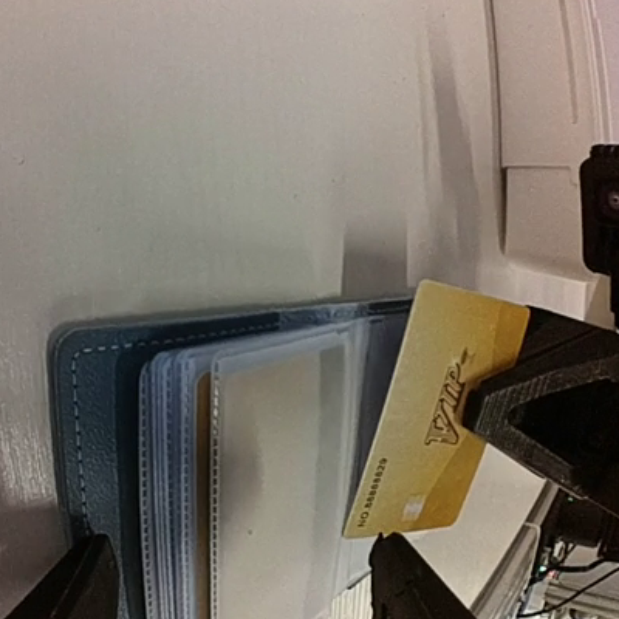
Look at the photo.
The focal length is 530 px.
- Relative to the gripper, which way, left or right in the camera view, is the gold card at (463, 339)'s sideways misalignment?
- Right.
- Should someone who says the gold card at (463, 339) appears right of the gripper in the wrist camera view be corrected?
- No.
